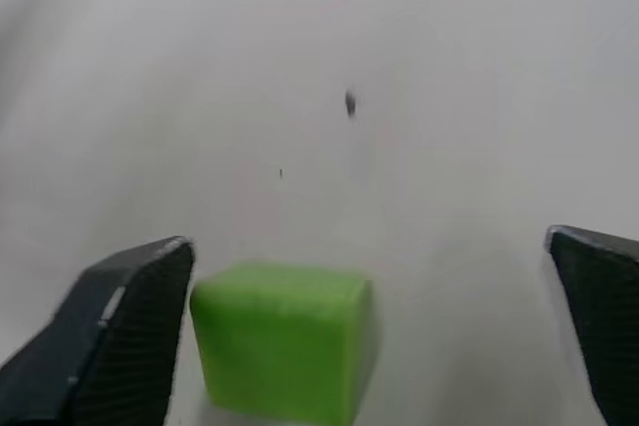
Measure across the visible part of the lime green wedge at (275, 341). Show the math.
True size ≈ 3.5 cm
Edge pixels: (194, 332), (377, 354)
Size in pixels = √((377 - 194)² + (354 - 332)²) = 184 px
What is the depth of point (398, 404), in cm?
10.1
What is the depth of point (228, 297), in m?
0.092
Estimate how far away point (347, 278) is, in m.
0.102
